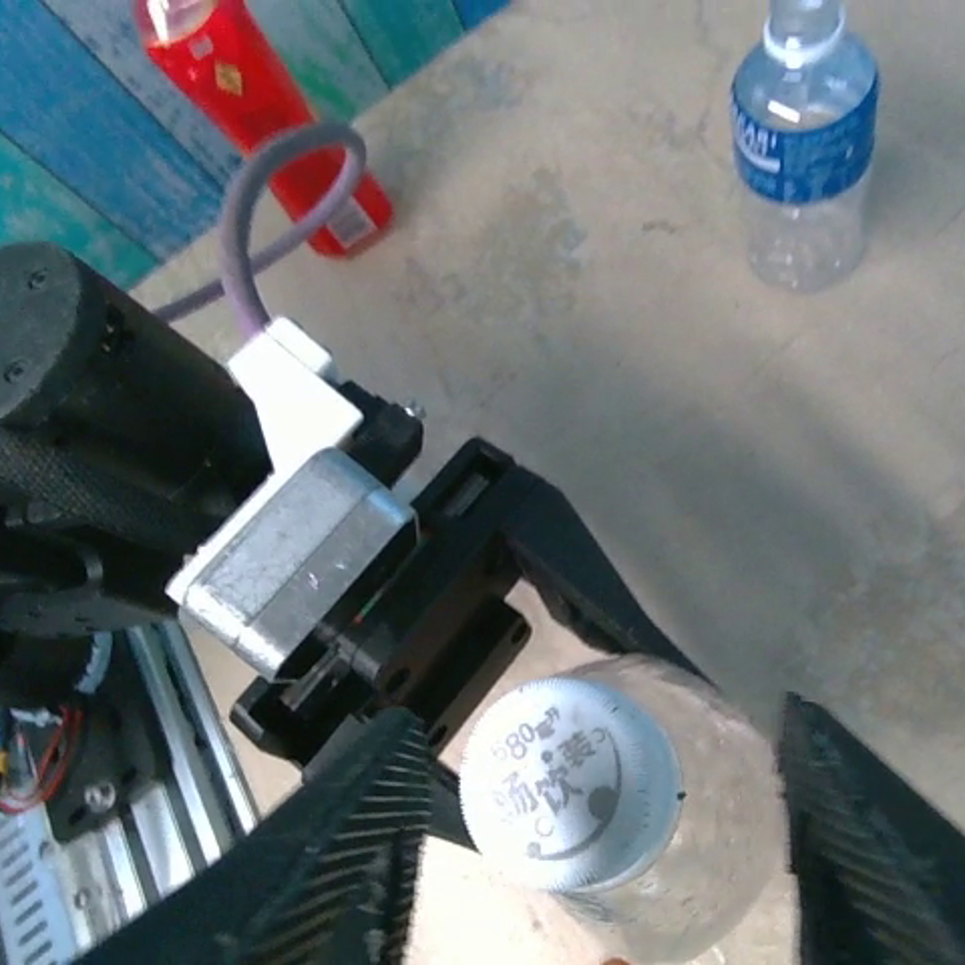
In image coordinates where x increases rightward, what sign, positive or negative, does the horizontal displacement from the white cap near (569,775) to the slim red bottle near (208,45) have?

negative

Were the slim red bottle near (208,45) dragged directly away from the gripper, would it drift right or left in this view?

left

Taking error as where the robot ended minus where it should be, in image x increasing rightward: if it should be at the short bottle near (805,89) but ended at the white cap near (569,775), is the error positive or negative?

negative

